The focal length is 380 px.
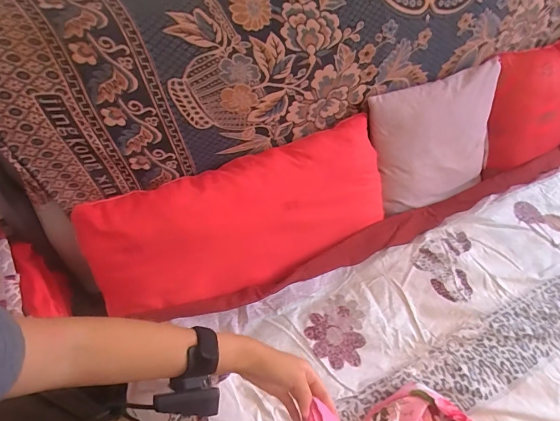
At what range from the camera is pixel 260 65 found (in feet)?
2.460

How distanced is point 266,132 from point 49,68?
433 mm

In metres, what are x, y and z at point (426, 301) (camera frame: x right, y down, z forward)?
(0.359, 0.222, 0.922)

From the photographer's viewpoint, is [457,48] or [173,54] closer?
[173,54]

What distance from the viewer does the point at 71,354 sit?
1.065ft

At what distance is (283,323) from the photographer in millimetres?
899

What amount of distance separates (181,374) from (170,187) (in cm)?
43.5

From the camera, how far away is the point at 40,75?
0.595m

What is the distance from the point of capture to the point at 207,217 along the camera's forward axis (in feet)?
2.433

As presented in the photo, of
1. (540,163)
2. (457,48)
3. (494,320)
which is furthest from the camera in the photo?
(540,163)

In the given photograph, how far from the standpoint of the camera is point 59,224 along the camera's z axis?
2.434ft

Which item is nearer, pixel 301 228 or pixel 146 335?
pixel 146 335

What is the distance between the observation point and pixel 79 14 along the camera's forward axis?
0.613m

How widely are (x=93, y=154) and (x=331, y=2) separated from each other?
21.73 inches

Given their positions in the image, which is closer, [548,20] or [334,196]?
[334,196]

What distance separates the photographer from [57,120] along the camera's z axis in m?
0.631

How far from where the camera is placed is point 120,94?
65.8 cm

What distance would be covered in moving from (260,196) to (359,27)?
422 millimetres

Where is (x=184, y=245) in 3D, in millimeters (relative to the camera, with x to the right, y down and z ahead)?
(-188, 68, 740)

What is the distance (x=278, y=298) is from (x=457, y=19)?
81.4cm

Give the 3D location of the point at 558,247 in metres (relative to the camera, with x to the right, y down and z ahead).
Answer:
(0.745, 0.099, 1.009)

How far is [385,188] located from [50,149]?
31.89 inches

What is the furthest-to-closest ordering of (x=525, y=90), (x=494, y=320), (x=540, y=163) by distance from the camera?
1. (x=540, y=163)
2. (x=525, y=90)
3. (x=494, y=320)
